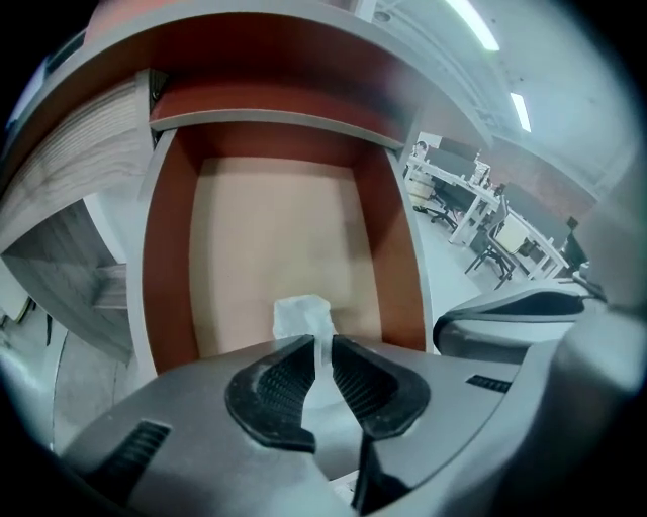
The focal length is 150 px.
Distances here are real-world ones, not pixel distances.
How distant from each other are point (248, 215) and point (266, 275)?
5.6 cm

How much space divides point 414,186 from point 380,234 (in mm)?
2616

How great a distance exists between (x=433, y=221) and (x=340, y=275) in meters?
2.536

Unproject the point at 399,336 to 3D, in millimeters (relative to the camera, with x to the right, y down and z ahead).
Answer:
(74, 74, 123)

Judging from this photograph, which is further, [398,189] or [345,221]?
[345,221]

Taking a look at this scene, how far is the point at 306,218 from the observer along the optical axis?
0.141 meters

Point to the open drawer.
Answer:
(167, 252)

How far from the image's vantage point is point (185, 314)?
0.088 metres

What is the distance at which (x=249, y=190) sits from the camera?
0.418 ft

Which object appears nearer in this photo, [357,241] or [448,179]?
[357,241]

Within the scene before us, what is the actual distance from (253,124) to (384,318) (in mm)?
218

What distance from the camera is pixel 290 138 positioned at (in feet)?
0.392

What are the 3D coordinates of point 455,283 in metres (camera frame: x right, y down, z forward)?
(1.365, 0.259, 1.231)

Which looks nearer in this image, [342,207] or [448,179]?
[342,207]

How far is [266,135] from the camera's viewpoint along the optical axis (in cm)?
11.1

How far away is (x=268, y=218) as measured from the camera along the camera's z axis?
0.130 meters

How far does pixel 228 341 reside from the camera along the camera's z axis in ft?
0.340

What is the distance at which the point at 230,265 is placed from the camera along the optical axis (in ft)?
0.372
